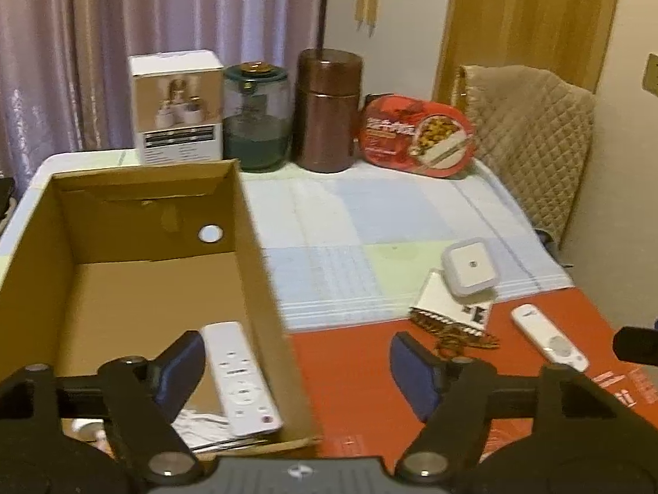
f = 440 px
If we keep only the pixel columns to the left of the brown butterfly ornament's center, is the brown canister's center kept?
yes
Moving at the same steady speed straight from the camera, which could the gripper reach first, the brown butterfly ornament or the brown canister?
the brown butterfly ornament
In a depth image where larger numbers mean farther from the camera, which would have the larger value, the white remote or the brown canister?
the brown canister
